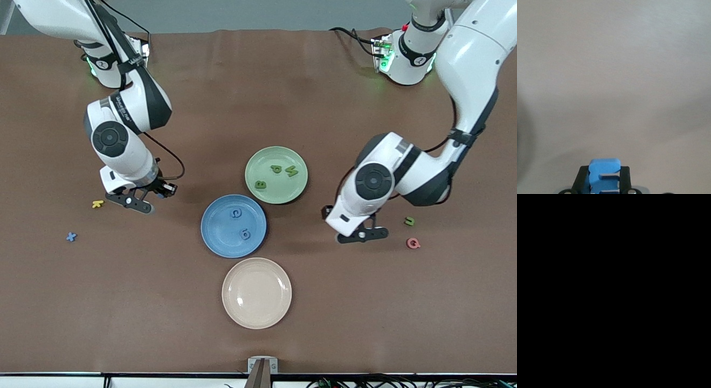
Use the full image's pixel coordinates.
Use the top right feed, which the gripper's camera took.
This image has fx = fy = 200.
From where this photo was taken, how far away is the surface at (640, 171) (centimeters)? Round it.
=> about 26 centimeters
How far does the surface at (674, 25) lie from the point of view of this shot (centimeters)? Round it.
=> about 24 centimeters
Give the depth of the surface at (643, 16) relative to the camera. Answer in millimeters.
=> about 239 millimeters
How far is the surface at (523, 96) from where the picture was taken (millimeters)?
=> about 249 millimeters
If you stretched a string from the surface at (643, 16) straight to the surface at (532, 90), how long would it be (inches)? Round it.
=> about 6 inches
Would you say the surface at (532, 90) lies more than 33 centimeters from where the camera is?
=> no
